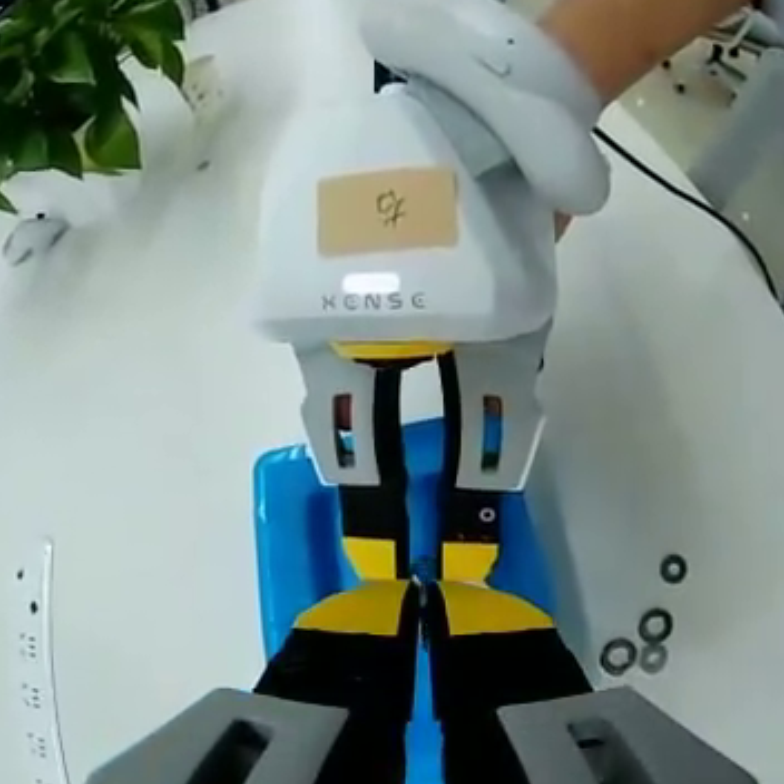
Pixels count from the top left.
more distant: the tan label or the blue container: the blue container
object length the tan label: 2.6 centimetres
